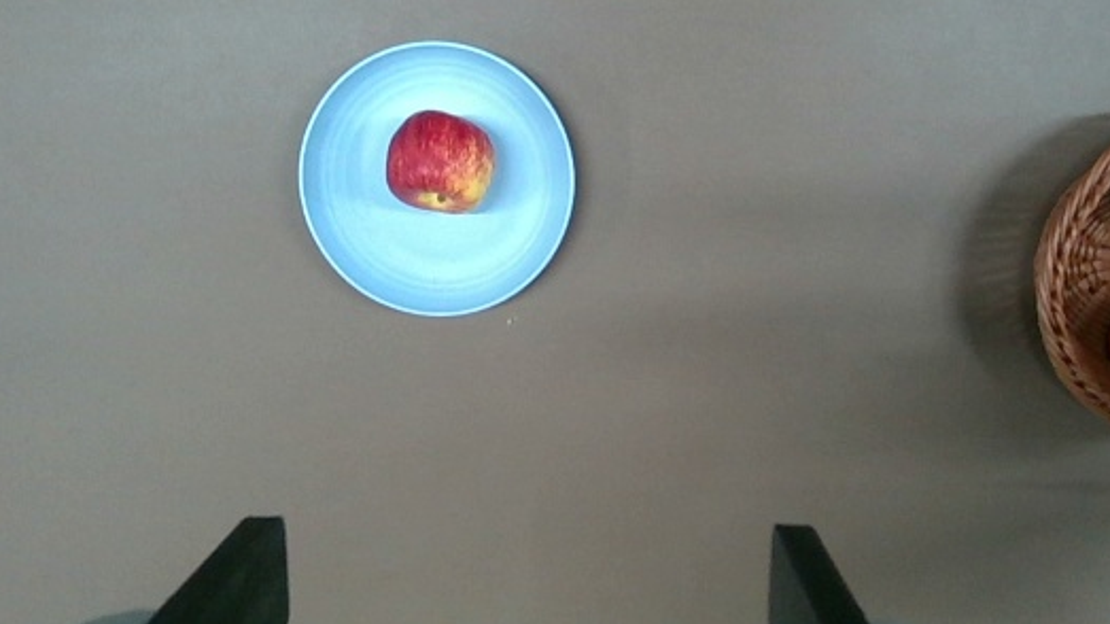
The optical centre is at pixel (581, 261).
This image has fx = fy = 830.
**Write the position of the apple relative to the camera as x, y, z, in metres, using the axes x right, y forward, z up.**
(-0.091, 0.532, 0.068)

